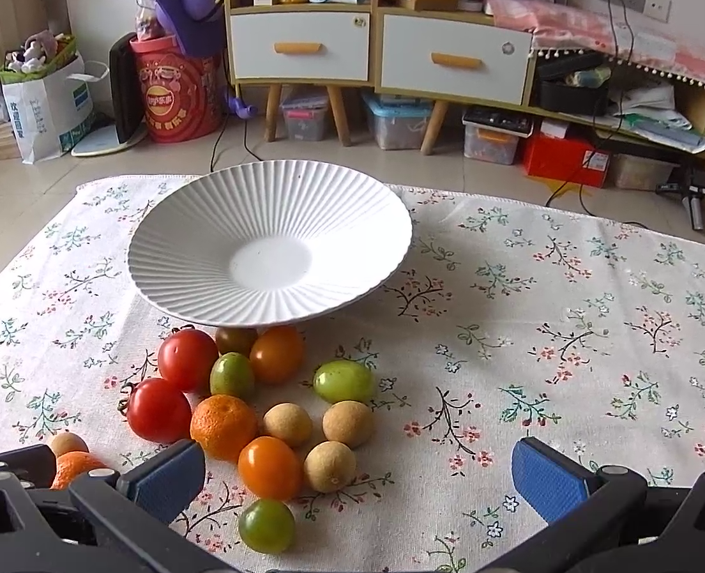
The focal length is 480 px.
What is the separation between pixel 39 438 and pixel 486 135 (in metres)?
1.175

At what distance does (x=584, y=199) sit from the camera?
1.096m

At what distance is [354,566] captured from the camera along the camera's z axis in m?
0.194

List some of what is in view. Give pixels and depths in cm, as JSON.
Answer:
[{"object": "plate", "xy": [270, 253], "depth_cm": 36.4}]

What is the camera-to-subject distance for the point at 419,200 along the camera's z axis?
426mm

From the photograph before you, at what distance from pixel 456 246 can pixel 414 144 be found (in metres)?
0.930

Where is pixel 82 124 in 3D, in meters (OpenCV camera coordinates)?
(-0.915, -0.572, 1.372)

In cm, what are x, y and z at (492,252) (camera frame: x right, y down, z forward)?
(11.5, -3.0, 38.1)

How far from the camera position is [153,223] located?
344 mm

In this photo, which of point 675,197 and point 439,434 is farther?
point 675,197

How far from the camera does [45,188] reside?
117.9 centimetres

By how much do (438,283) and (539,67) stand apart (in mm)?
907

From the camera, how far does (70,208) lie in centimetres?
44.7

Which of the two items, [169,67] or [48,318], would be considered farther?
[169,67]

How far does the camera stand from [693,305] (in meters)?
0.335

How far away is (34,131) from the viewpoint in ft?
4.084

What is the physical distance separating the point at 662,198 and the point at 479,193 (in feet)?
1.911
